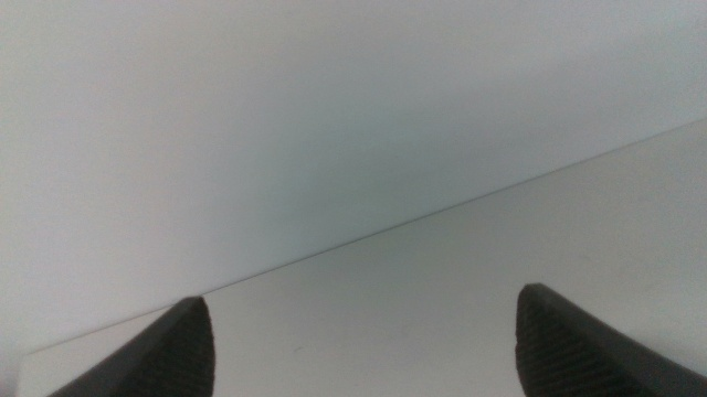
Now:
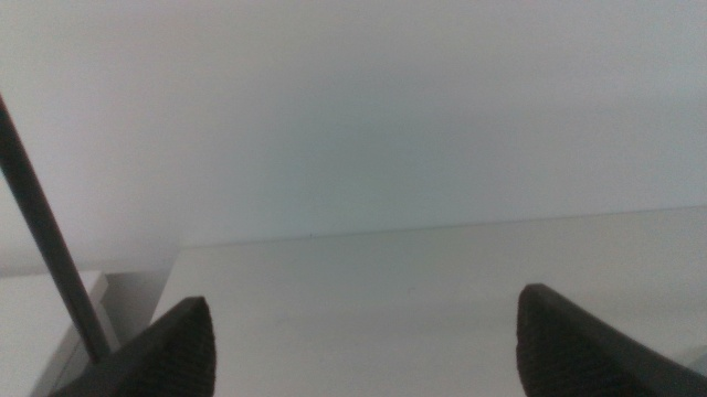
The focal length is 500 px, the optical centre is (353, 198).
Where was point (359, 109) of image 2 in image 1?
[192, 168]
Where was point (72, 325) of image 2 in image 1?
out of view
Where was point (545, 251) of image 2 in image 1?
[426, 265]
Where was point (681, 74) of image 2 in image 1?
[528, 59]
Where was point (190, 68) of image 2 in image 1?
out of view
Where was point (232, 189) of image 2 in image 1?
[63, 284]
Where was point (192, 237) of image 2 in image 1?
[34, 342]
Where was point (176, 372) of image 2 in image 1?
on the gripper
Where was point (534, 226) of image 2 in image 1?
[412, 233]
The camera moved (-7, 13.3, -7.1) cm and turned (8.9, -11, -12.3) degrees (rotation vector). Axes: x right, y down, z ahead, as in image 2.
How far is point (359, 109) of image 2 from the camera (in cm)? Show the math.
Match in image 1: (192, 168)
Lens distortion: small
Corrected for the turn = (192, 168) rotated by (-8.9, 11, 12.3) degrees = (294, 223)
Parallax in y = 223 - 109 = 114 px
Pixels from centre = 223 - 198 = 25 px
Depth = (focal length * move down - pixels from centre * move ahead) / parallax = (500 * 13.3 - 25 * (-7.1)) / 114 = (6650 - (-177.5)) / 114 = 6827.5 / 114 = 59.9 cm
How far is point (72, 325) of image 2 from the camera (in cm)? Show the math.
Match in image 1: out of view, so can't triangulate
Depth by eye ~ 56.3 cm
